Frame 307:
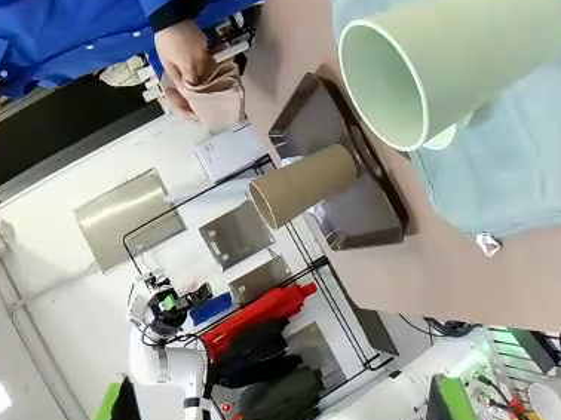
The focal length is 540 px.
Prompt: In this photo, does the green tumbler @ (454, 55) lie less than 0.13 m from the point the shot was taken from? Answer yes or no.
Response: no

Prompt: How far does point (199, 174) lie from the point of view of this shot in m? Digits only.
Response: 4.52

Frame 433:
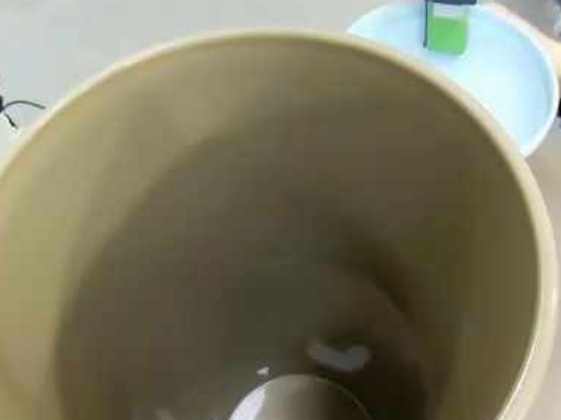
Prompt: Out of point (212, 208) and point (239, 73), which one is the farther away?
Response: point (212, 208)

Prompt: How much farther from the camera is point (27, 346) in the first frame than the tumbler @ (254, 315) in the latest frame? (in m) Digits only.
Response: 3.69

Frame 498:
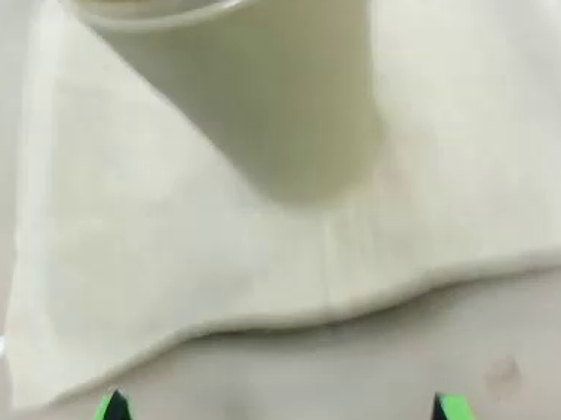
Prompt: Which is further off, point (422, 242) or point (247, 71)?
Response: point (422, 242)

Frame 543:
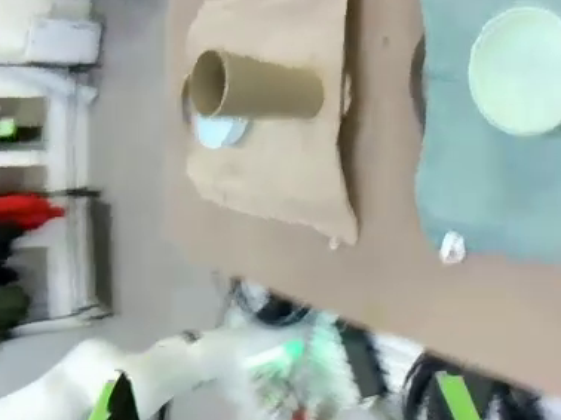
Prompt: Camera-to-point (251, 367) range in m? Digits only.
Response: 0.98

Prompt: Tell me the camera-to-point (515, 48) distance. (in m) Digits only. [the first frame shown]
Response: 0.31

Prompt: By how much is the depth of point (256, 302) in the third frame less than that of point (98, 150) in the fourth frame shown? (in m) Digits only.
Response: 3.73

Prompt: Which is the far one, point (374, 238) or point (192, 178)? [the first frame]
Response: point (192, 178)

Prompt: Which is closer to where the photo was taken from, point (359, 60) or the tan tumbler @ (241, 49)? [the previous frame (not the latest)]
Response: tan tumbler @ (241, 49)

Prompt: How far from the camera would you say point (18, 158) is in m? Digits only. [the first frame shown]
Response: 4.30

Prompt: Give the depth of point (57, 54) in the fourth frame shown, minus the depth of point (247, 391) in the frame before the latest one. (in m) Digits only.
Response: 3.48

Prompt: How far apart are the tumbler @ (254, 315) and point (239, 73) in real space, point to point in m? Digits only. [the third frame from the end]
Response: 0.08

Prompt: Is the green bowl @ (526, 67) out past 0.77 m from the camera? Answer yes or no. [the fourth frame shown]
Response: no

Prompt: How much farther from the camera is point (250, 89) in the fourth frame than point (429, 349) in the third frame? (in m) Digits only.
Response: 0.39

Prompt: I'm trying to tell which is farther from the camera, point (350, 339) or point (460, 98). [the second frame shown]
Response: point (350, 339)

